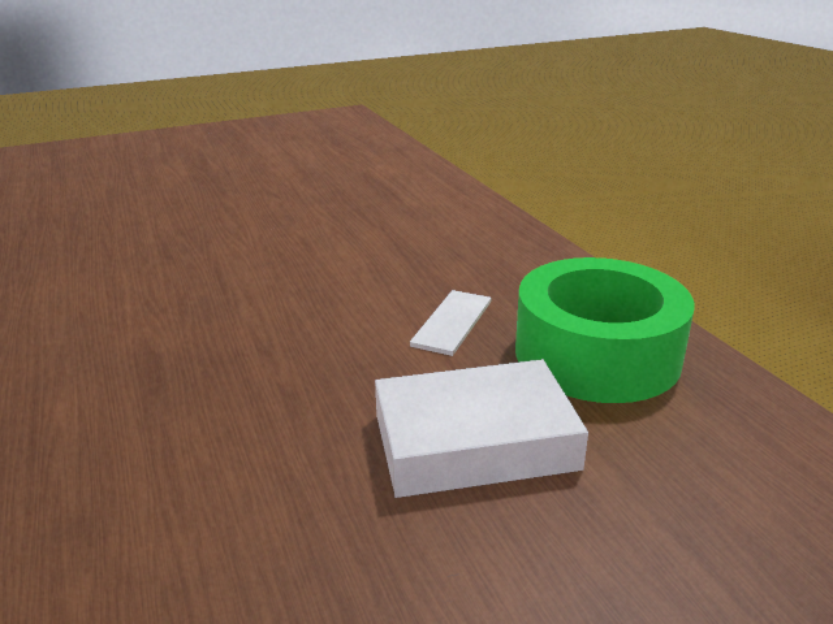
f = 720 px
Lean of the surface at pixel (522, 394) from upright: 90 deg
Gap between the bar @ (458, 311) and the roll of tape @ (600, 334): 3.6 cm
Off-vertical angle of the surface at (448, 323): 90 deg
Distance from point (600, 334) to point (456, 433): 11.5 cm
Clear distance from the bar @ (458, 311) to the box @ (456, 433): 5.7 cm
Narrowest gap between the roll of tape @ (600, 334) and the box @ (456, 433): 1.0 cm
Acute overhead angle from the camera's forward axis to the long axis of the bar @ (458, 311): 24 deg
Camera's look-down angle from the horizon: 30 deg
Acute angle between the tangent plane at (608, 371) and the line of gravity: 0 deg
